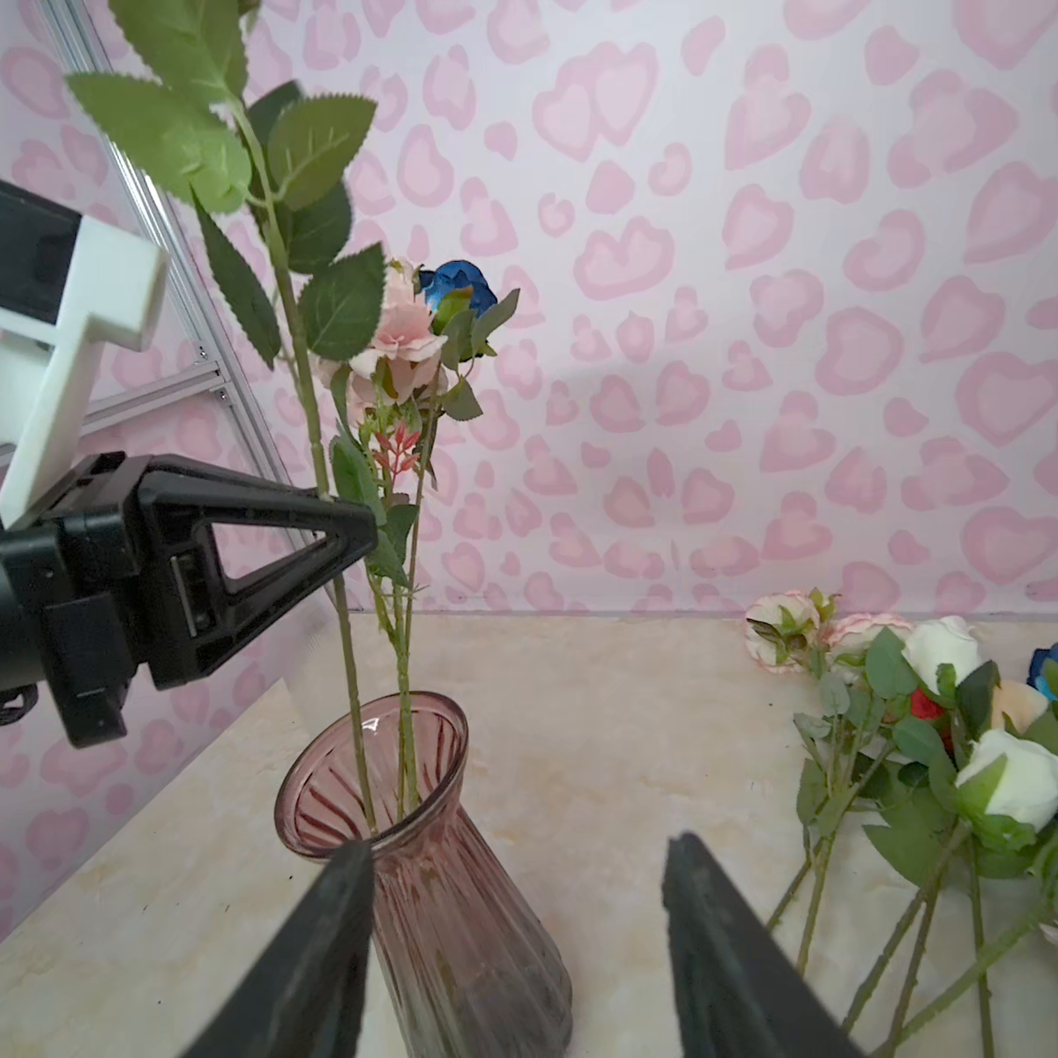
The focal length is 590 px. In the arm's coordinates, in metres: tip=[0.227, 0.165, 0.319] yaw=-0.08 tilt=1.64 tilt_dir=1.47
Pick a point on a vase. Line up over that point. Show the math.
Vase: pixel (469, 957)
Going straight down, the gripper lands: below the picture
Gap right in the picture: about -0.085 m
Gap up in the picture: about 0.133 m
Picture right, in the arm's axes = (cos(yaw), sin(yaw)) = (cos(-0.08), sin(-0.08)) = (0.997, -0.080)
Picture up, in the arm's axes = (-sin(yaw), cos(yaw)) = (0.080, 0.997)
Move = gap right * picture right + gap up * picture up = -0.085 * (0.997, -0.080) + 0.133 * (0.080, 0.997) = (-0.074, 0.139) m
Goal = tip + move = (0.227, 0.165) + (-0.074, 0.139) = (0.153, 0.304) m
Length of the move = sqrt((-0.074)^2 + 0.139^2) = 0.157 m
Lined up already (within 0.02 m)? 0.157 >= 0.02, so no
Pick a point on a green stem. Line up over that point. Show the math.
Green stem: pixel (963, 831)
Going straight down, the gripper lands: below the picture
Gap right in the picture: about 0.192 m
Gap up in the picture: about 0.183 m
Picture right, in the arm's axes = (cos(yaw), sin(yaw)) = (cos(-0.08), sin(-0.08)) = (0.997, -0.080)
Picture up, in the arm's axes = (-sin(yaw), cos(yaw)) = (0.080, 0.997)
Move = gap right * picture right + gap up * picture up = 0.192 * (0.997, -0.080) + 0.183 * (0.080, 0.997) = (0.206, 0.167) m
Goal = tip + move = (0.227, 0.165) + (0.206, 0.167) = (0.433, 0.332) m
Length of the move = sqrt(0.206^2 + 0.167^2) = 0.265 m
Lined up already (within 0.02 m)? 0.265 >= 0.02, so no
